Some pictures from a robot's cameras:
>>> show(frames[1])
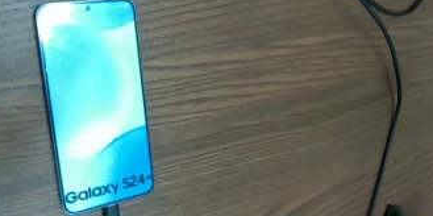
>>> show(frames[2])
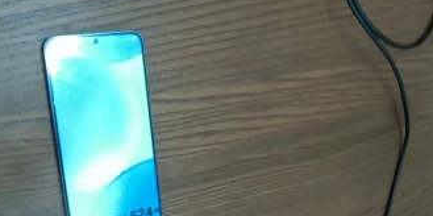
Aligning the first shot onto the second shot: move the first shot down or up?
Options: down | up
down
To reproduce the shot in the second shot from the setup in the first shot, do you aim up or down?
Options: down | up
up
